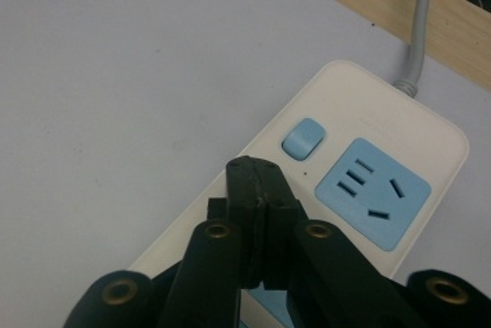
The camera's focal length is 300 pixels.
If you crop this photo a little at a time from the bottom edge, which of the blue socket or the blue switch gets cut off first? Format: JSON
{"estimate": "the blue socket"}
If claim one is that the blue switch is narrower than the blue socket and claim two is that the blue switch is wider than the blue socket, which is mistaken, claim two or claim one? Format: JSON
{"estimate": "claim two"}
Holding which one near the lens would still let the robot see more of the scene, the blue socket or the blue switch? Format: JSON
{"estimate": "the blue switch"}
